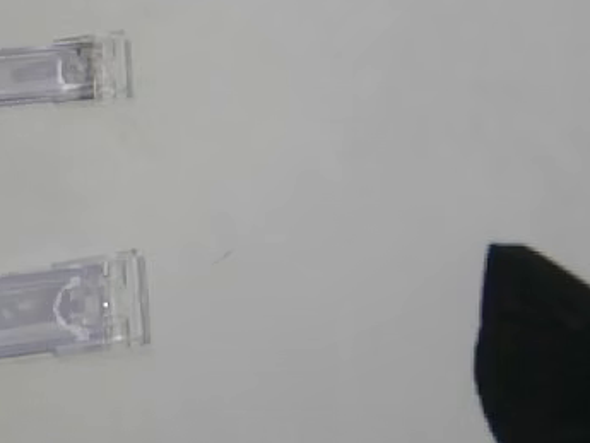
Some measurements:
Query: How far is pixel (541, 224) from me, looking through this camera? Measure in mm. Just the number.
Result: 378
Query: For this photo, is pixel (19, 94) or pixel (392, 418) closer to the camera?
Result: pixel (392, 418)
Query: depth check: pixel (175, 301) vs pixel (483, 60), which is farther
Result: pixel (483, 60)
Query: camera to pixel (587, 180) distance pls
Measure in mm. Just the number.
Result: 391
